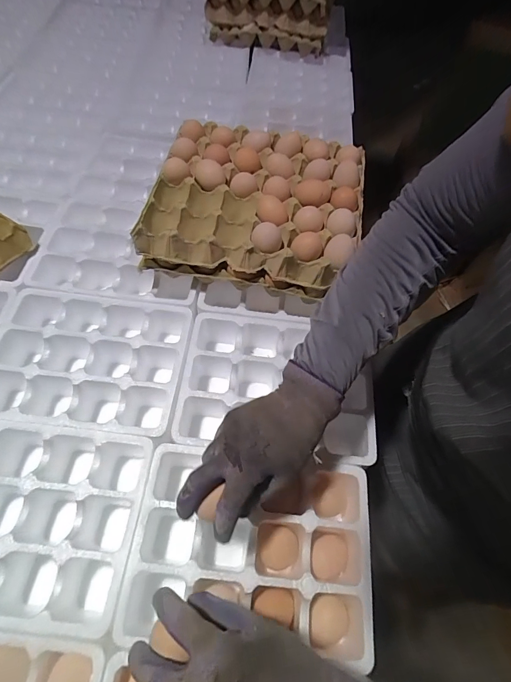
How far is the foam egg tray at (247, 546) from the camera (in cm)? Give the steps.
Edges: (137, 574), (370, 572)
Real size ≈ 25.5 cm
Apparent size = sqrt((370 - 137)^2 + (574 - 572)^2) = 233 px
Focal length ≈ 370 px
Distance from the camera = focal length * real size / apparent size = 370 * 25.5 / 233 = 40.5 cm
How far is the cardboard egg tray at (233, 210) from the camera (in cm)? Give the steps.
Edges: (147, 197), (360, 238)
Real size ≈ 31.6 cm
Apparent size = sqrt((360 - 147)^2 + (238 - 197)^2) = 217 px
Distance from the camera = focal length * real size / apparent size = 370 * 31.6 / 217 = 53.9 cm
